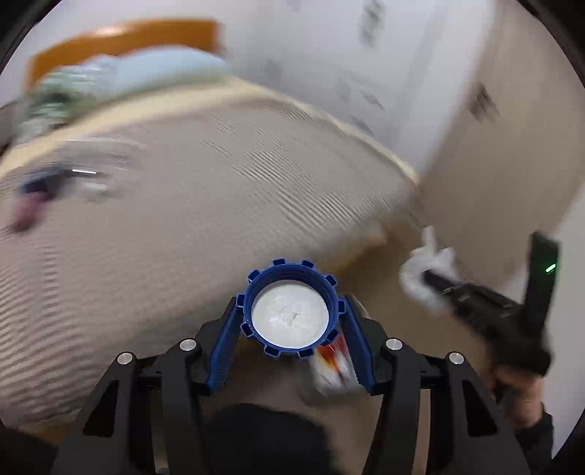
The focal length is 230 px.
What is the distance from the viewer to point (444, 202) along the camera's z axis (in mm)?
1149

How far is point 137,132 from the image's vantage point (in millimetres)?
508

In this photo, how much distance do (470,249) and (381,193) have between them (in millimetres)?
1106

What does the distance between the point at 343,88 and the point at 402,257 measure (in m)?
1.203

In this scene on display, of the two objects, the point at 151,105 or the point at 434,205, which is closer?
the point at 151,105

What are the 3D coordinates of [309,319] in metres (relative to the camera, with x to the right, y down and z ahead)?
(0.011, 0.038, 0.115)

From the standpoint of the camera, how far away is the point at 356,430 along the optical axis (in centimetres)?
53.4

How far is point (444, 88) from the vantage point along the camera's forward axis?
0.803 meters

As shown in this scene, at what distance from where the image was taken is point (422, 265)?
205 mm

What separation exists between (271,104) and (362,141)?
44.1cm

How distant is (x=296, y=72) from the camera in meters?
1.451

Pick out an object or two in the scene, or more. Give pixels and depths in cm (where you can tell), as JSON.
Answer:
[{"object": "big blue ribbed bottle cap", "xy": [291, 316], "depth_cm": 11.5}, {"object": "purple wad", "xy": [26, 215]}, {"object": "checkered bed cover", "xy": [165, 204], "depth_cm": 33.7}, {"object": "dark blue box", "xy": [40, 178]}]

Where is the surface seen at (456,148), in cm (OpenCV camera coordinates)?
(96.5, -56.5, 93.6)

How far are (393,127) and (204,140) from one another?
1194mm

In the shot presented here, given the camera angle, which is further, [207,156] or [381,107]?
[381,107]

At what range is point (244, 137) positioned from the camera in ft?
1.926

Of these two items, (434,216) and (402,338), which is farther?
(434,216)

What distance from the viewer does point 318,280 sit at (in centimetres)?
12.3
